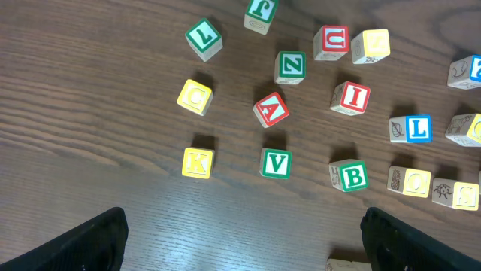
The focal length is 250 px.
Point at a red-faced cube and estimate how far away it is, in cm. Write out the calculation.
Pixel: (271, 111)
Endpoints: (258, 118), (283, 102)
Apparent size = sqrt((283 - 258)^2 + (118 - 102)^2) = 30 px
Physical size ≈ 3.2 cm
Distance = focal length * physical size / apparent size = 250 * 3.2 / 30 = 26.7 cm
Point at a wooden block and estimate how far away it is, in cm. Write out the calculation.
Pixel: (351, 93)
Endpoints: (334, 94), (366, 103)
Apparent size = sqrt((366 - 334)^2 + (103 - 94)^2) = 33 px
Physical size ≈ 3.7 cm
Distance = focal length * physical size / apparent size = 250 * 3.7 / 33 = 28.0 cm
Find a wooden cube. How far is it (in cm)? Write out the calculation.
Pixel: (463, 132)
Endpoints: (462, 115), (462, 145)
Apparent size = 145 - 115 = 30 px
Physical size ≈ 3.7 cm
Distance = focal length * physical size / apparent size = 250 * 3.7 / 30 = 30.8 cm
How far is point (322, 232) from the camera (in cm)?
29.6
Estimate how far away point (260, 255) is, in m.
0.293
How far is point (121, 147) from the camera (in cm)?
28.9
